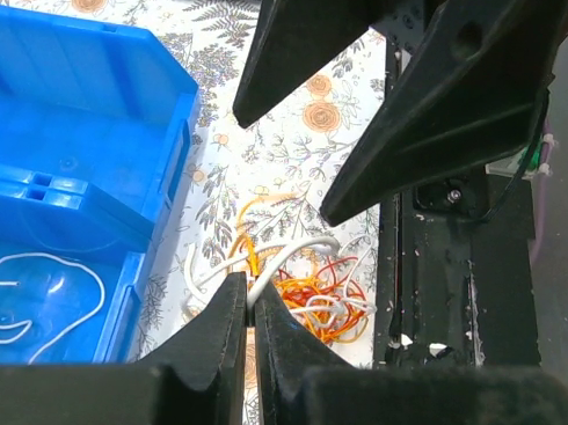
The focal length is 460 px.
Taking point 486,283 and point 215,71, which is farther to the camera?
point 215,71

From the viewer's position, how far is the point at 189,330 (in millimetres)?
93

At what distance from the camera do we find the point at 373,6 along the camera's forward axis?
0.21 m

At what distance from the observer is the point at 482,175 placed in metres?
0.46

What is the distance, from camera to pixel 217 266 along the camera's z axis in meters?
0.39

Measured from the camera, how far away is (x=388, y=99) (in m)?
0.15

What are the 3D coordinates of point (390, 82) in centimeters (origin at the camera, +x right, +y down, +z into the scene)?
(11.3, -13.9, 50.2)

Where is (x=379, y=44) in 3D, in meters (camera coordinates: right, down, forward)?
(0.107, -0.188, 0.524)

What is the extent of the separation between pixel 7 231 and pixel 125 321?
0.13 m

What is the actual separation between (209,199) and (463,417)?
0.40 m

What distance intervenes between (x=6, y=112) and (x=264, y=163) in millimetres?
263

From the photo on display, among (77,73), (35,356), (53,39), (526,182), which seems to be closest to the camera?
(35,356)

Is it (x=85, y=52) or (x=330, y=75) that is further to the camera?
(x=330, y=75)

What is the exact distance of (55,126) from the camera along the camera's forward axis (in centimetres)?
43.6

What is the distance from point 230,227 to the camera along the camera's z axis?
41.2 centimetres

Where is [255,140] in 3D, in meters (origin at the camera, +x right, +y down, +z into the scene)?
(-0.029, -0.071, 0.454)

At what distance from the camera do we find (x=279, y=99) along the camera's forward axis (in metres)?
0.22

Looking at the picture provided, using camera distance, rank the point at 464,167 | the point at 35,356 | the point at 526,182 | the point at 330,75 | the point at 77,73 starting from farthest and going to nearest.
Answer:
1. the point at 330,75
2. the point at 526,182
3. the point at 77,73
4. the point at 35,356
5. the point at 464,167

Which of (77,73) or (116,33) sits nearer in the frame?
(116,33)

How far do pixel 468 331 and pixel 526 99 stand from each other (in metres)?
0.28

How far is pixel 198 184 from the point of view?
42.7cm

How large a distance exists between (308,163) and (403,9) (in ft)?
0.85

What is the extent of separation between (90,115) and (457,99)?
1.268 ft
